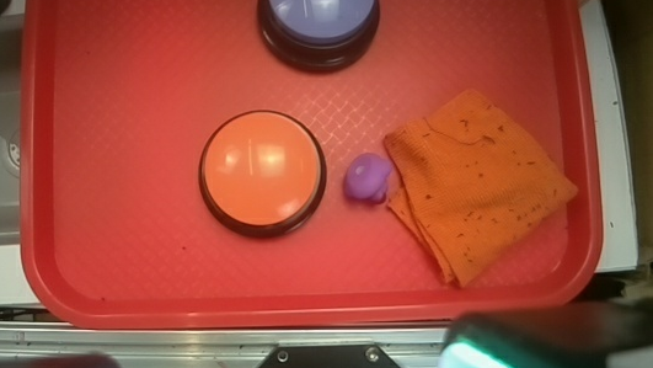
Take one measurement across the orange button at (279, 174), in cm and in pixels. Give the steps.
Physical size ~ 7.9 cm
Edge pixels: (199, 174), (325, 174)
Size in the image = 325 - 199 = 126 px
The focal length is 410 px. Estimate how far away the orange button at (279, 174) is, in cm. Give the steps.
Depth = focal length * physical size / size in the image = 410 * 7.9 / 126 = 25.7 cm
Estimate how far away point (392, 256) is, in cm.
28.6
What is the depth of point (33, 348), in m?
0.275
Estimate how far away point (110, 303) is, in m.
0.278
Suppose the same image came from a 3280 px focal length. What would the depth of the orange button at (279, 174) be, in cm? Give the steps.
Depth = focal length * physical size / size in the image = 3280 * 7.9 / 126 = 205.7 cm
